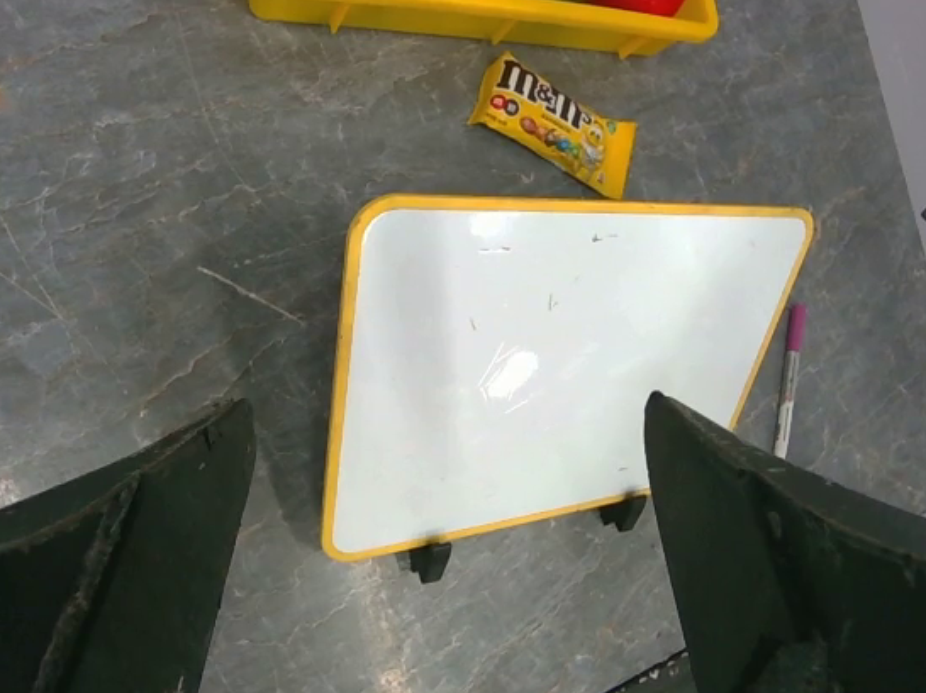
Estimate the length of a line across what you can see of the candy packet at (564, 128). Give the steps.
True span ~ 13.3 cm
Edges: (481, 84), (628, 163)
Apparent span = sqrt((628 - 481)**2 + (163 - 84)**2) = 167 px
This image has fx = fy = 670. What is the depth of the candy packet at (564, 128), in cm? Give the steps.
Distance from the camera = focal length * true span / apparent span = 670 * 13.3 / 167 = 53.4 cm
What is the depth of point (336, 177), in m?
0.43
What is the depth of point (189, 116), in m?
0.39
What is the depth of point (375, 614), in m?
0.40
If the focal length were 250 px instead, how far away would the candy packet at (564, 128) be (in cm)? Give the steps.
Distance from the camera = focal length * true span / apparent span = 250 * 13.3 / 167 = 19.9 cm
